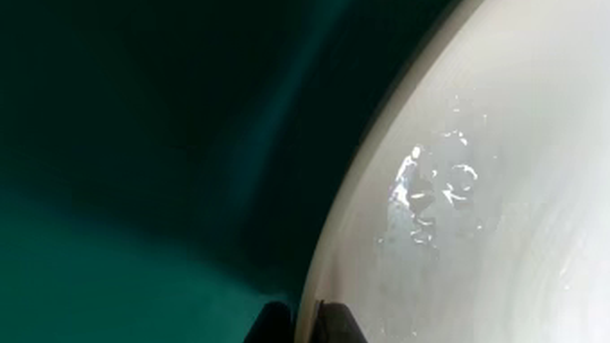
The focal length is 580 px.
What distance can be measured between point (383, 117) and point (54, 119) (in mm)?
50

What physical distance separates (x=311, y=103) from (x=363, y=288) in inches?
1.28

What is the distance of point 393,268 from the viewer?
0.098 metres

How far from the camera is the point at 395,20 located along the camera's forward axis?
0.083 m

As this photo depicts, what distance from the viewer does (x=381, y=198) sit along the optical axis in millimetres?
92

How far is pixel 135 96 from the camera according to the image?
8.7cm

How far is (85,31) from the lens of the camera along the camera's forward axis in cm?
8.2

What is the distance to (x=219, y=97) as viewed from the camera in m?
0.087

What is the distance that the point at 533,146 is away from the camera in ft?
0.304

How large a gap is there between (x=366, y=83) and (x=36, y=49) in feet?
0.159

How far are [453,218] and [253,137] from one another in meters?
0.035

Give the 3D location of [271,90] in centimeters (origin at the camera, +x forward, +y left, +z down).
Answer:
(8.7, 0.5, -1.2)

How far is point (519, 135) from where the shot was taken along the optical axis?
9.1 cm

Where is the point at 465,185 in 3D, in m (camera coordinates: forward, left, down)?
(0.094, -0.026, 0.002)

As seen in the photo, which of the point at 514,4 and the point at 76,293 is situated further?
the point at 76,293

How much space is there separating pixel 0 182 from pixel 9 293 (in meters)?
0.024

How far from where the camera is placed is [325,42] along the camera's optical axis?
0.275ft

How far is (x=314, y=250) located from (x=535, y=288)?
0.041 meters

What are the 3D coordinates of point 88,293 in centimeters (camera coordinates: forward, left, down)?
(10.6, 3.9, 2.2)
